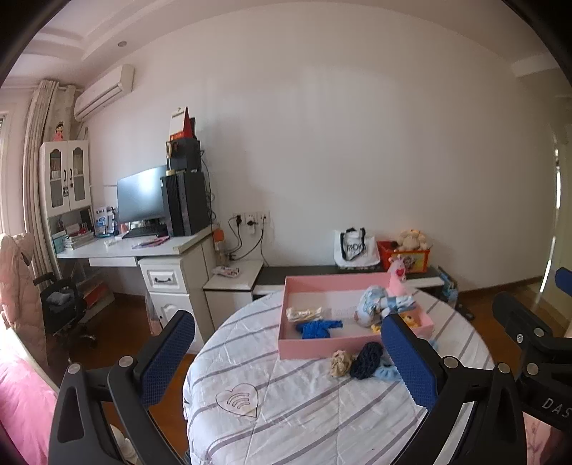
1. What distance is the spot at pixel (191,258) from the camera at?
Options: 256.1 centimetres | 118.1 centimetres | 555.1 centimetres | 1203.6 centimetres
118.1 centimetres
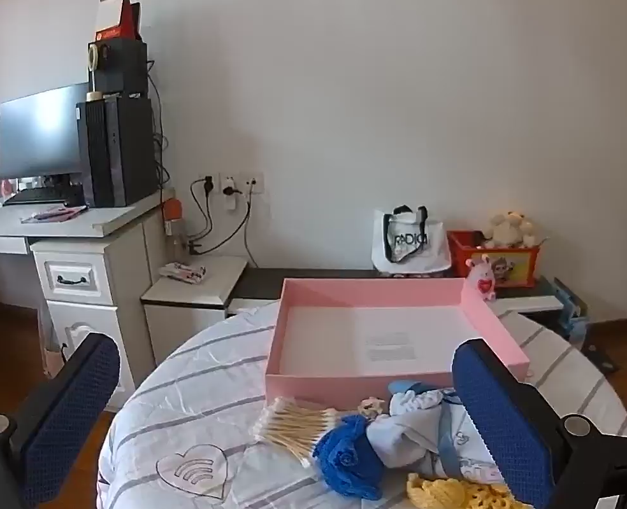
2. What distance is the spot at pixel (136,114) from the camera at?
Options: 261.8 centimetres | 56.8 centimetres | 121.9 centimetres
121.9 centimetres
